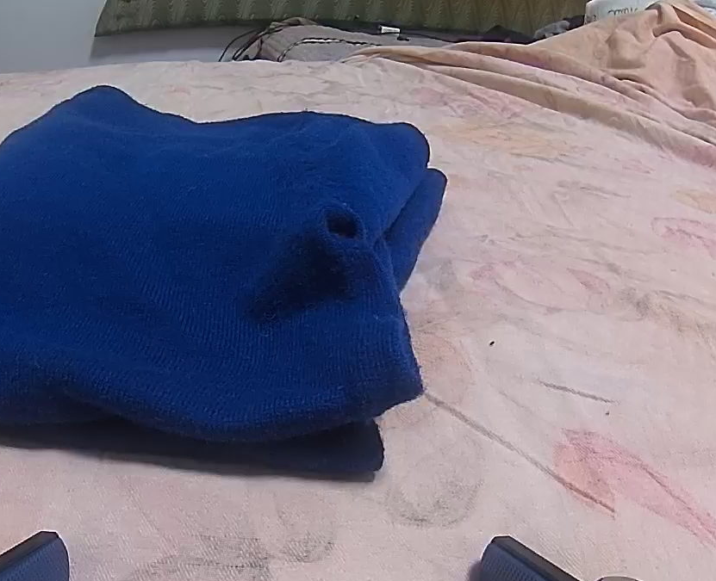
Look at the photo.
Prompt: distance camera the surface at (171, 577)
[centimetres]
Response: ~13.2 cm

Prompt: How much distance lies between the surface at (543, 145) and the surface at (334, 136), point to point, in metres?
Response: ~0.237 m

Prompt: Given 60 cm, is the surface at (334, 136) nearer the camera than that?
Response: Yes

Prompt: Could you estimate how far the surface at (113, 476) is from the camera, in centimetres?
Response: ~15.7 cm

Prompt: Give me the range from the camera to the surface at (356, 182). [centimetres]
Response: ~24.8 cm

